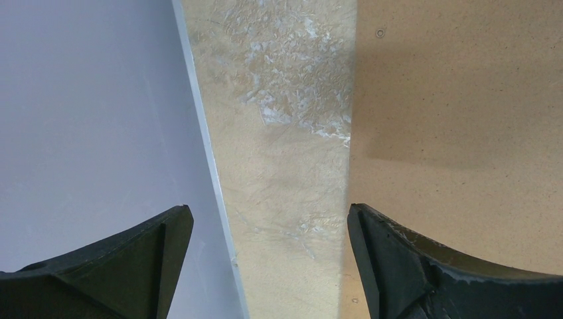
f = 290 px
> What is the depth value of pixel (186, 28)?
7.7 in
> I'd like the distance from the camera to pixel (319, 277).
9.5 in
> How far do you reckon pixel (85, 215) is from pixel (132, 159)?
2.0 in
